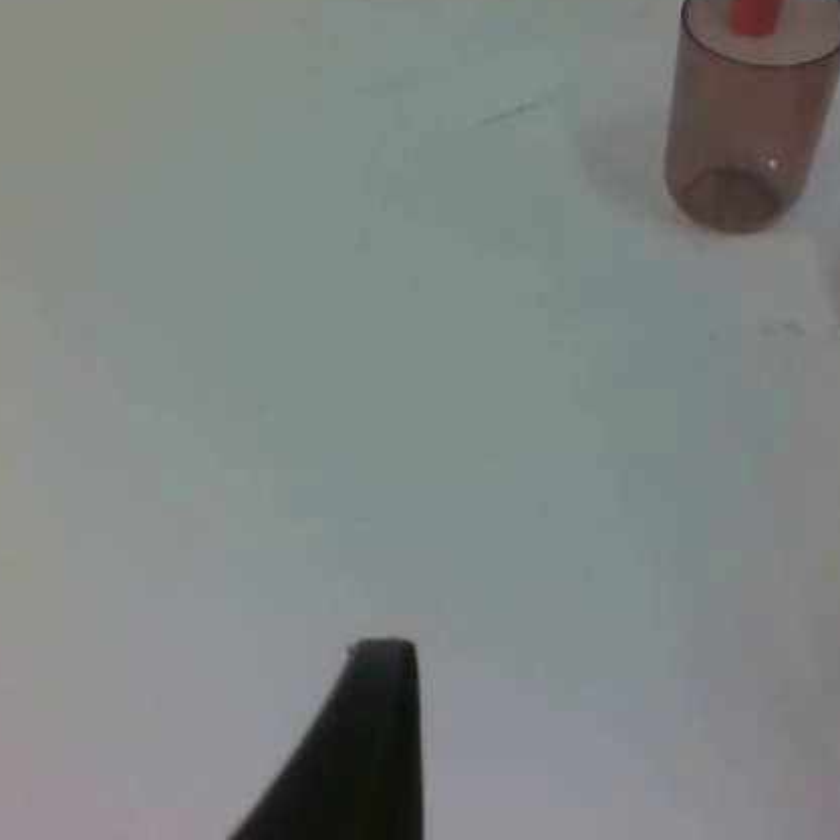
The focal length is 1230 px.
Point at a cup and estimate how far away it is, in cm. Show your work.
Position in the image: (752, 95)
Opposite edges: (672, 92), (827, 109)
Size in the image = sqrt((827 - 672)^2 + (109 - 92)^2) = 156 px
Real size ≈ 6.6 cm
Depth = focal length * real size / size in the image = 1230 * 6.6 / 156 = 52.0 cm
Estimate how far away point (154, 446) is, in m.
0.504
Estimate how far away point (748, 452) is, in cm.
49.4
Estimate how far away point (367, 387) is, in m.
0.522
